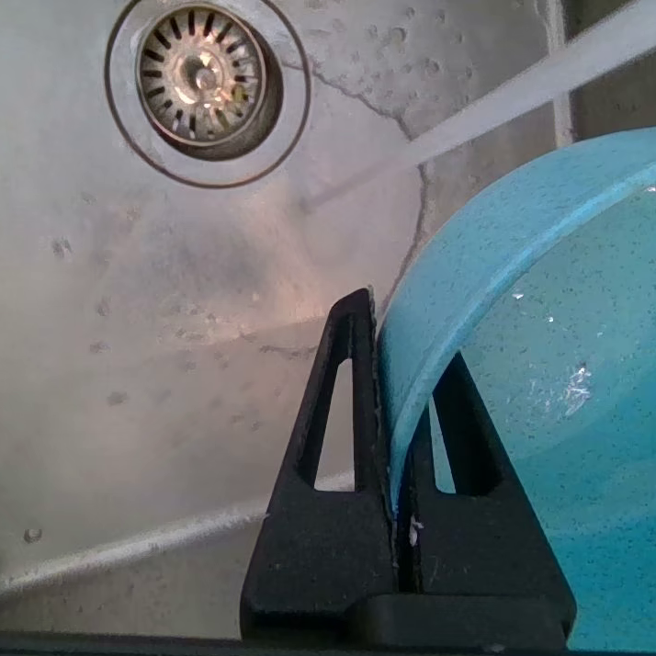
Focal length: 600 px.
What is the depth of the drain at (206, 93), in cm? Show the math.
Real span ≈ 12.3 cm
Edges: (107, 93), (310, 93)
Span in the image = 310 − 107 = 203 px
Depth = focal length × real span / span in the image = 600 × 12.3 / 203 = 36.4 cm
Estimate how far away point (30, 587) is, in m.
0.367
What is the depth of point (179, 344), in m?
0.386
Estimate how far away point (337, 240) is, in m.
0.410
